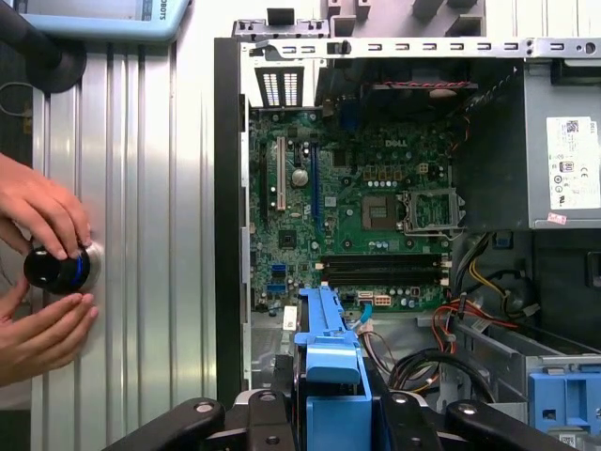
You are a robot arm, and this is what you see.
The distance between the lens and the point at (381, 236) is 44.5 centimeters.
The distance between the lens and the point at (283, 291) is 44.0 centimeters.
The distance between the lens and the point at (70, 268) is 42.0 centimeters.
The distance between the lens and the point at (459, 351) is 41.5 centimeters.
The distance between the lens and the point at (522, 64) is 31.1 centimeters.
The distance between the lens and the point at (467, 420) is 10.1 centimeters.
